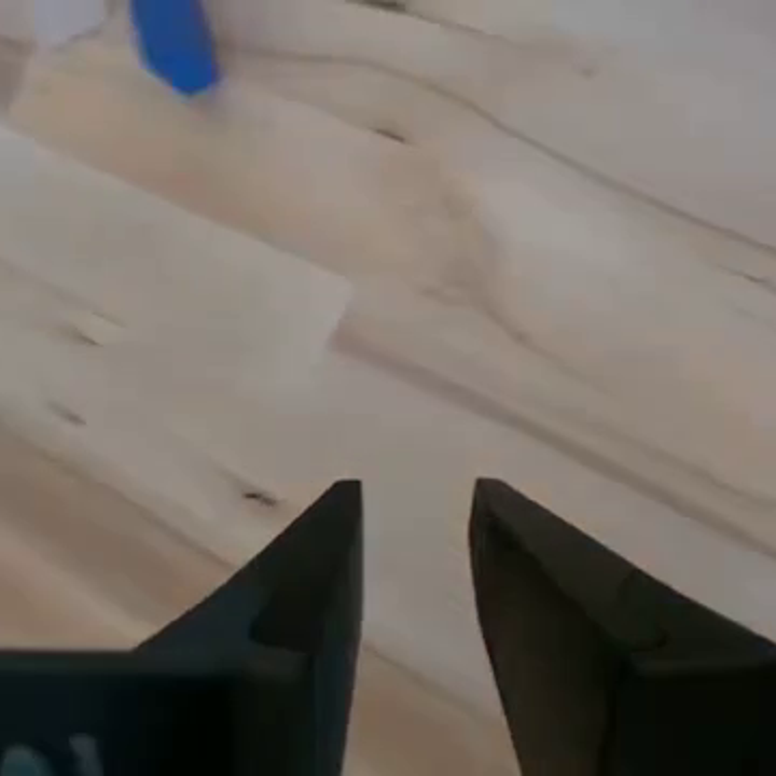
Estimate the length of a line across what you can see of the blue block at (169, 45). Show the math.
True size ~ 2.1 cm
Edge pixels: (143, 53), (209, 34)
Size in the image = sqrt((209 - 143)**2 + (53 - 34)**2) = 69 px
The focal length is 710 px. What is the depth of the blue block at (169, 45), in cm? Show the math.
Distance from the camera = focal length * true size / size in the image = 710 * 2.1 / 69 = 21.6 cm
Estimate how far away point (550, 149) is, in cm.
19.8
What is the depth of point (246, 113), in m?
0.227
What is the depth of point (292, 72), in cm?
22.3
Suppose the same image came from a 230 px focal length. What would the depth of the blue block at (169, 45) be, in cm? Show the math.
Distance from the camera = focal length * true size / size in the image = 230 * 2.1 / 69 = 7.0 cm
